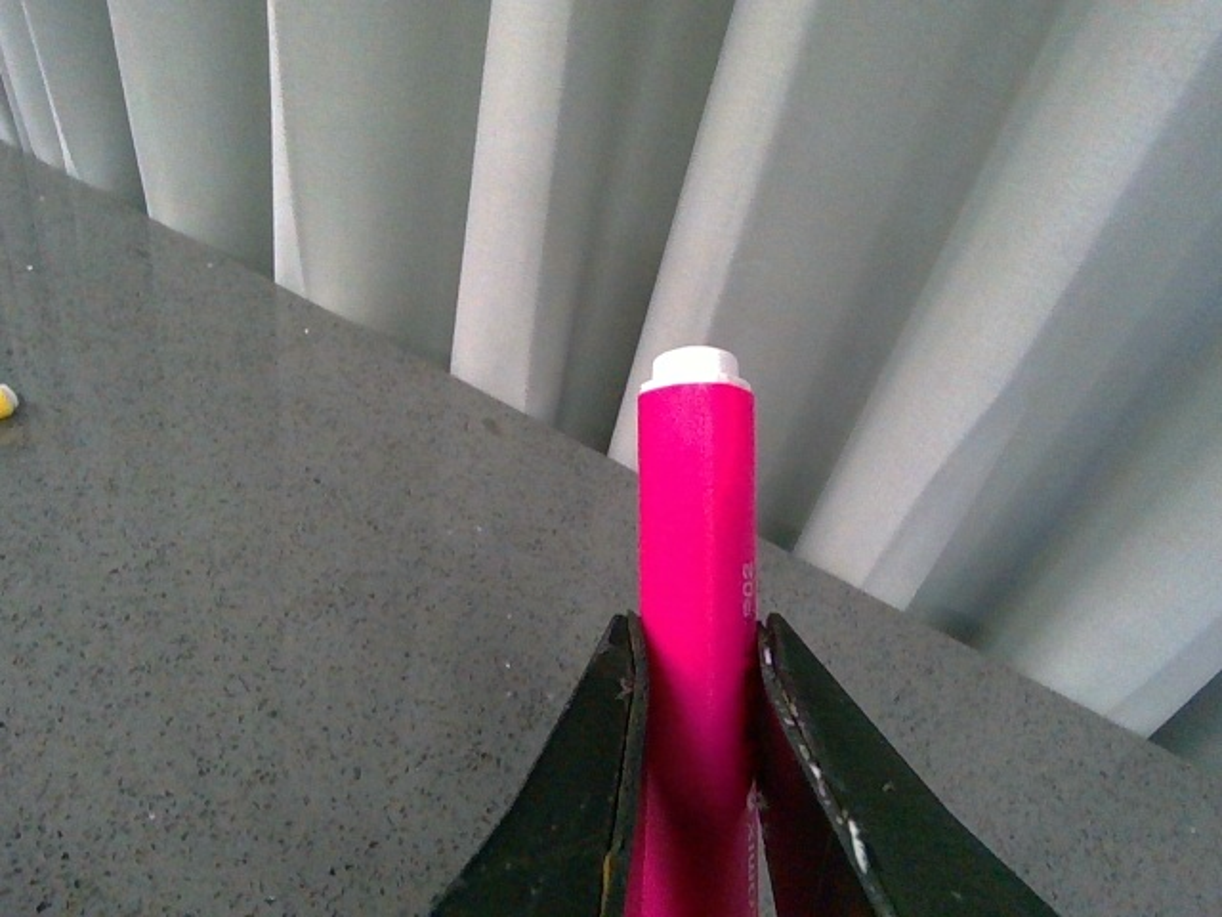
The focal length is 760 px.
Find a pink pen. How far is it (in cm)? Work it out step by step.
Location: (694, 854)
Edges: (644, 631), (753, 631)
Apparent size = 753 - 644 = 109 px
Real size: about 1.3 cm
Depth = focal length * real size / apparent size = 760 * 1.3 / 109 = 9.1 cm
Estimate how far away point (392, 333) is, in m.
0.526
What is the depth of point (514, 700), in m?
0.303
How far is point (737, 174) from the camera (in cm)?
32.9
